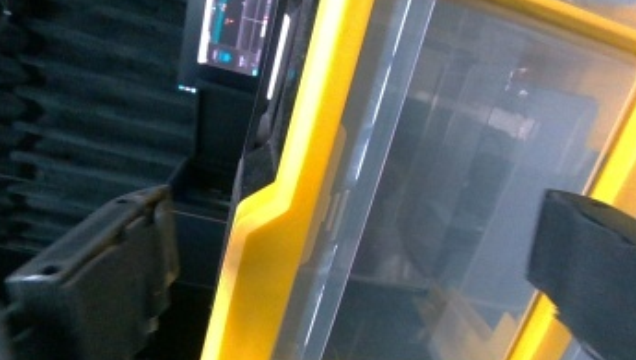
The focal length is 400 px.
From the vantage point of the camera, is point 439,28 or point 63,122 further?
point 63,122

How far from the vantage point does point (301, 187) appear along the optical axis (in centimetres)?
9.1

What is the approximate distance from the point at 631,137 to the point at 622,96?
0.46 inches

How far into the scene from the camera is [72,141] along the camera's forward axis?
1.761 m

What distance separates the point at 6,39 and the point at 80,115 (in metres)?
0.390

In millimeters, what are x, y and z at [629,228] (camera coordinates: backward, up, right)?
(-73, -9, 57)

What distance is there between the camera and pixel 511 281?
12.3 centimetres

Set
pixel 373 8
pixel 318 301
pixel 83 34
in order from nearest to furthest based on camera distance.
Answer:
pixel 373 8 < pixel 318 301 < pixel 83 34

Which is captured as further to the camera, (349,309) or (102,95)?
(102,95)

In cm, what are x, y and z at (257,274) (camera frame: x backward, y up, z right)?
(-9.6, -2.3, -1.5)

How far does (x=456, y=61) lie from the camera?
9.9 cm

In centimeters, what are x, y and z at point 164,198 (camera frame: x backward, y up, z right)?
(-9.0, -0.4, -3.5)

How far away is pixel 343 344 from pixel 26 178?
6.985 feet

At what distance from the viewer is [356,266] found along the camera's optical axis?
0.372 feet

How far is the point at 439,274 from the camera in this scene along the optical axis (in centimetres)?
11.8

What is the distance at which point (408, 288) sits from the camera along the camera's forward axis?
0.388 feet

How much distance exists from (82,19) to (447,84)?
6.331 feet

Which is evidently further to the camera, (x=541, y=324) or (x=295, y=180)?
(x=541, y=324)

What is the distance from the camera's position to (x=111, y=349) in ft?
0.224

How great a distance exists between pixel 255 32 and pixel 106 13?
2.546 ft

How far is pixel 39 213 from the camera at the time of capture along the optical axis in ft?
6.054

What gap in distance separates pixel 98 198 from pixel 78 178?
4.94 inches

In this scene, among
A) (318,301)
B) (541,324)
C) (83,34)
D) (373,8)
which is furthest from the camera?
(83,34)
